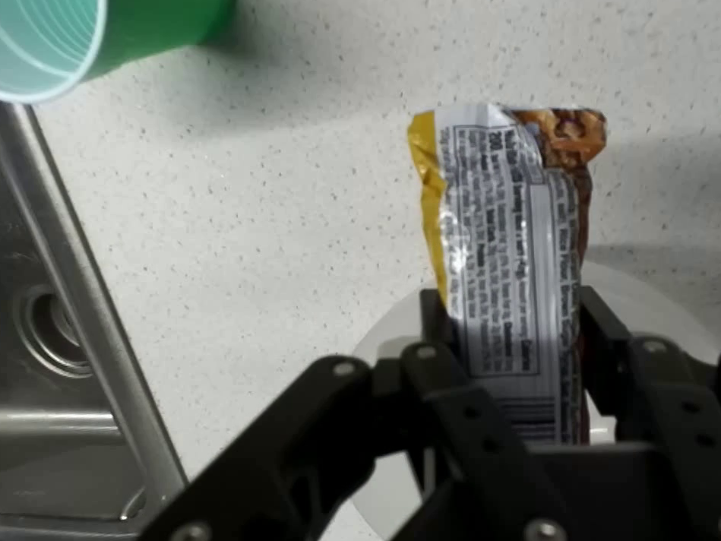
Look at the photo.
Q1. Of the two, pixel (x=293, y=149) and the packet at pixel (x=504, y=224), which is closest to the camera?
A1. The packet at pixel (x=504, y=224)

Q2. Which is more close to camera, pixel (x=523, y=124) or pixel (x=644, y=453)?
A2. Pixel (x=644, y=453)

Q3. Tell me the distance between pixel (x=442, y=63) and the packet at pixel (x=504, y=224).
A3. Approximately 17.2cm

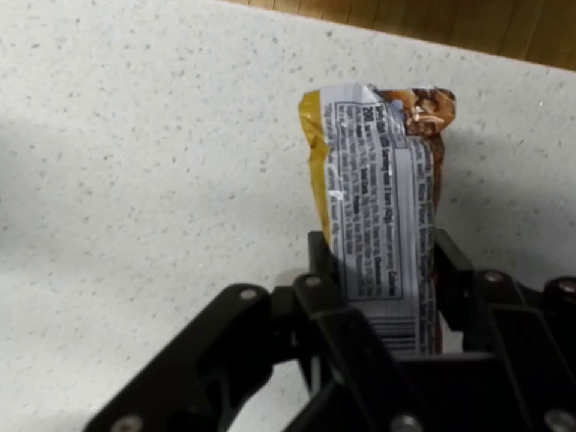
Q4. Of the two, pixel (x=467, y=253) and the snack-bar packet at pixel (x=378, y=197), which is closest to the camera?
A4. The snack-bar packet at pixel (x=378, y=197)

Q5. Tell me the distance between pixel (x=89, y=199) and the snack-bar packet at pixel (x=378, y=197).
A5. Approximately 18.2cm

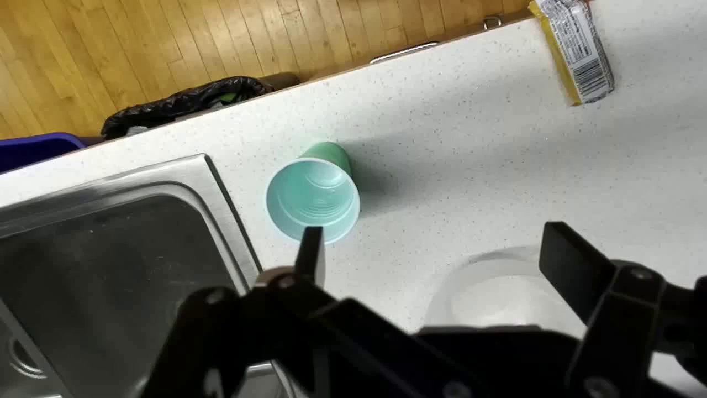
Q6. Of the two, pixel (x=87, y=257) and pixel (x=538, y=65), which is closest to the camera?
A6. Pixel (x=538, y=65)

Q7. Tell me the distance between pixel (x=396, y=36) and the barcode at pixel (x=589, y=79).
A7. Approximately 90.7cm

